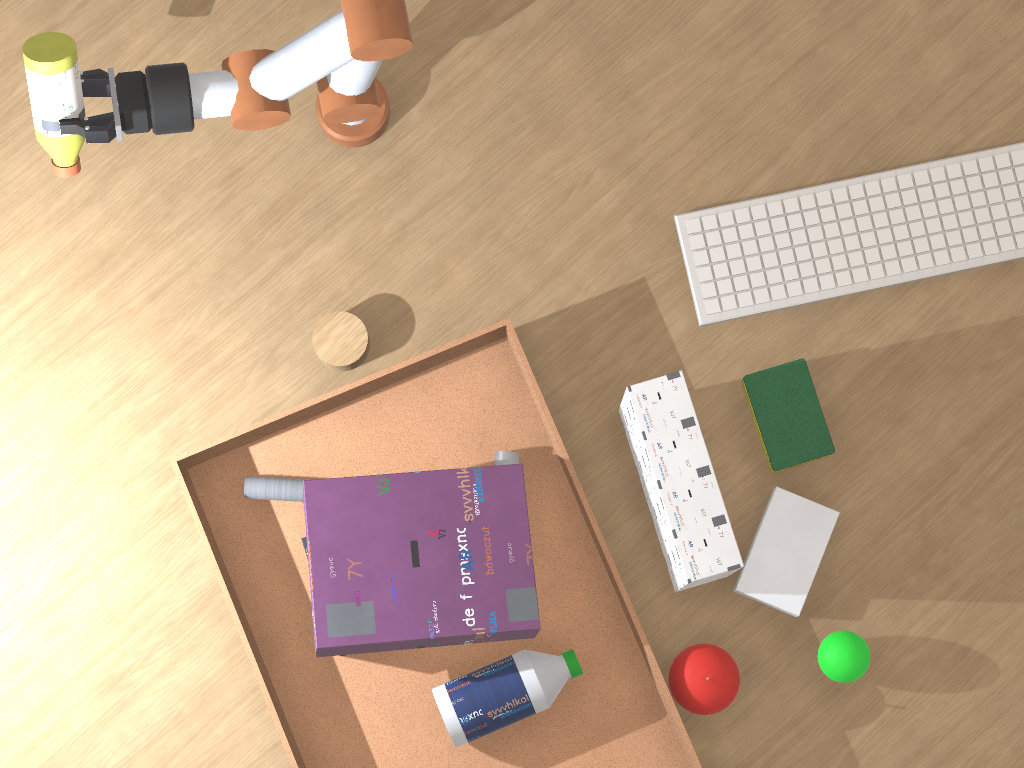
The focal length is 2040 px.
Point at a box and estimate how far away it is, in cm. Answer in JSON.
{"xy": [420, 560], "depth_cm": 213.6}
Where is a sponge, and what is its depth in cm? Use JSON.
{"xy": [787, 415], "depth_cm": 226.0}
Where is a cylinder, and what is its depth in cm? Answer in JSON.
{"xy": [341, 341], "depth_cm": 226.7}
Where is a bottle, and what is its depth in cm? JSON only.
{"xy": [503, 693], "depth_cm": 217.2}
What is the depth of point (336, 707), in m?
2.237
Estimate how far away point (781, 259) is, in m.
2.301
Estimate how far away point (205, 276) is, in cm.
231.6
